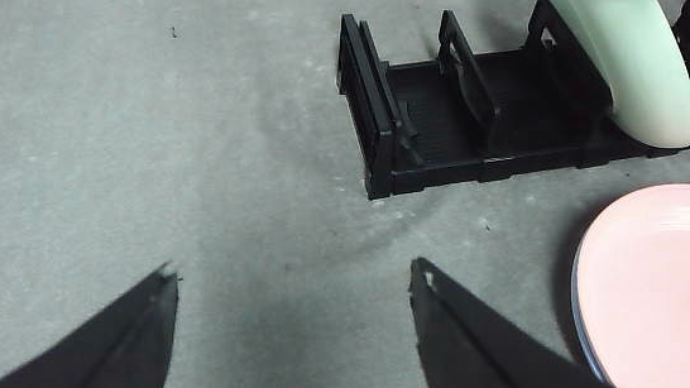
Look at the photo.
Prompt: Do you know how far the fingertips are from the pink plate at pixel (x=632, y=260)? Report lengths in cm. Use a full sentence.
Response: The distance from the fingertips to the pink plate is 34.7 cm.

